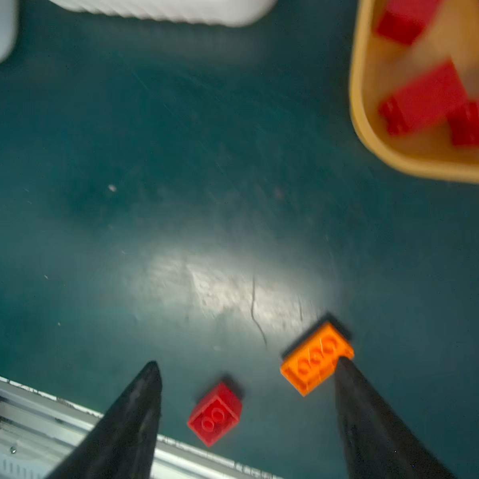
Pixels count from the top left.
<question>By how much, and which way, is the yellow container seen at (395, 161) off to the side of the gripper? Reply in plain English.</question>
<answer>The side offset from the fingertips to the yellow container seen at (395, 161) works out to 93 mm to the right.</answer>
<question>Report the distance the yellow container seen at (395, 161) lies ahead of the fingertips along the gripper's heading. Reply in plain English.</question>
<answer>In the gripper's forward direction, the gap from the tips to the yellow container seen at (395, 161) measures 100 mm.</answer>
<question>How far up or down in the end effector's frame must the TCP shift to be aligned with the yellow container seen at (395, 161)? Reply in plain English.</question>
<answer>For the arm to point straight at the yellow container seen at (395, 161), its up/down shift in gripper coordinates is 50 mm up.</answer>
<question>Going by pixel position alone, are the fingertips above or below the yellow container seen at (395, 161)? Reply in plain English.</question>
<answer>In the camera image, the fingertips are below the yellow container seen at (395, 161).</answer>
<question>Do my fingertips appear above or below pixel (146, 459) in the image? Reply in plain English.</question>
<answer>In the image, the fingertips are above pixel (146, 459).</answer>
